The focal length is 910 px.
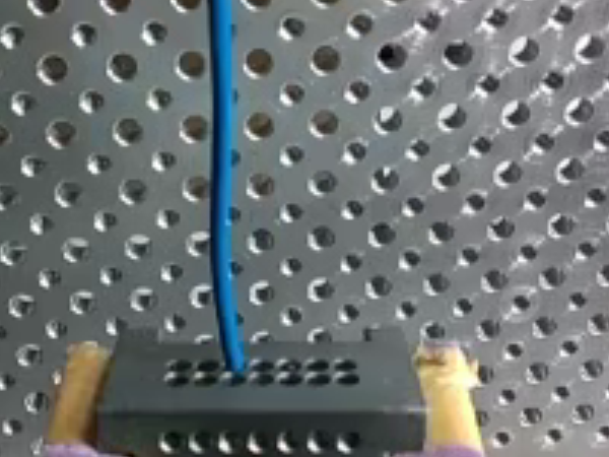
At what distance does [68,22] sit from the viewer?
25.7 centimetres

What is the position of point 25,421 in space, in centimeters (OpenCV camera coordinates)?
(-9.8, 6.8, 31.6)

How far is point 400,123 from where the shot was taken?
0.940 ft

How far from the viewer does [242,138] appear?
0.28 metres

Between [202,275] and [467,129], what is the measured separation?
9.7cm

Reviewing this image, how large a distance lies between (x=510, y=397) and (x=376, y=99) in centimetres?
13.2

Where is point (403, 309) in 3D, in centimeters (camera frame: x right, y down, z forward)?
(3.4, 2.8, 32.1)

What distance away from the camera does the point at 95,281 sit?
0.970 feet

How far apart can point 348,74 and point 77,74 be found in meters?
0.08

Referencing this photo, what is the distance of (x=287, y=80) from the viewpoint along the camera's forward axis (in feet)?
0.90

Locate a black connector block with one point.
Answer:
[260,415]

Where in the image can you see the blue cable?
[217,129]

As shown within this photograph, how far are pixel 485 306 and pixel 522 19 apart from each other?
100 millimetres

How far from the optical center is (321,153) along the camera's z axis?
287 mm

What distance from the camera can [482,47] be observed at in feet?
0.91

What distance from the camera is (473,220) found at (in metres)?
0.30
